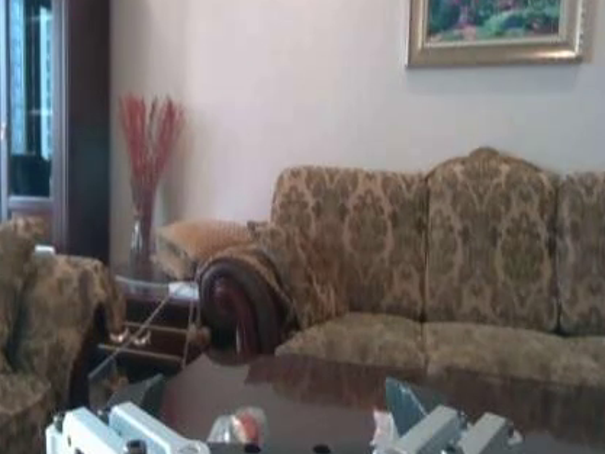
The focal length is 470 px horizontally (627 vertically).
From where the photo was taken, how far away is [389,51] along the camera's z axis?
252.7cm

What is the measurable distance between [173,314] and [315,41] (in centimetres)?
137.9

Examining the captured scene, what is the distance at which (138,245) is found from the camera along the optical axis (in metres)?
2.57

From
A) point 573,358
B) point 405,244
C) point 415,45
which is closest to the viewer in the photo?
point 573,358

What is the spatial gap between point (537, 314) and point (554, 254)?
0.680ft

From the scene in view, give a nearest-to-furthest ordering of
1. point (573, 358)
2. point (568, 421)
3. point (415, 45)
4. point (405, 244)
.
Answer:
point (568, 421)
point (573, 358)
point (405, 244)
point (415, 45)

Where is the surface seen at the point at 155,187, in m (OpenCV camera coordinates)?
(-0.849, -0.171, 2.642)

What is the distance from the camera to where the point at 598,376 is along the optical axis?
1.53m

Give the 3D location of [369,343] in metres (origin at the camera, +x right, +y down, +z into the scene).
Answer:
(0.229, 0.307, 1.699)

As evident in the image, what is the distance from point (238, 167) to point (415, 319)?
1.17m

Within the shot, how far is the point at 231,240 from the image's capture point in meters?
2.26

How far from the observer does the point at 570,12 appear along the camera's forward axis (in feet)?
7.71

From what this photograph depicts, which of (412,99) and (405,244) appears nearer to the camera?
(405,244)

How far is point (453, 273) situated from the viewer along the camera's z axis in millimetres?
2156

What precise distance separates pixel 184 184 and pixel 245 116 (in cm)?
47.8

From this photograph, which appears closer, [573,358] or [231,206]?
[573,358]

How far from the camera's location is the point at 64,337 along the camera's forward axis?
1281mm

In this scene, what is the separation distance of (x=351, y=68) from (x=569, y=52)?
101.0 centimetres

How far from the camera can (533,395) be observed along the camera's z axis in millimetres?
1159

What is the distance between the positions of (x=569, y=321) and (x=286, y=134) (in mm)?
1487

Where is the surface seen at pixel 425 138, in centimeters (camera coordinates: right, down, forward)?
(62.2, -34.2, 250.7)

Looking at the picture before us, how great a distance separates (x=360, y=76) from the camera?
2560 millimetres

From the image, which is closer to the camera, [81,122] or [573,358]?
[573,358]
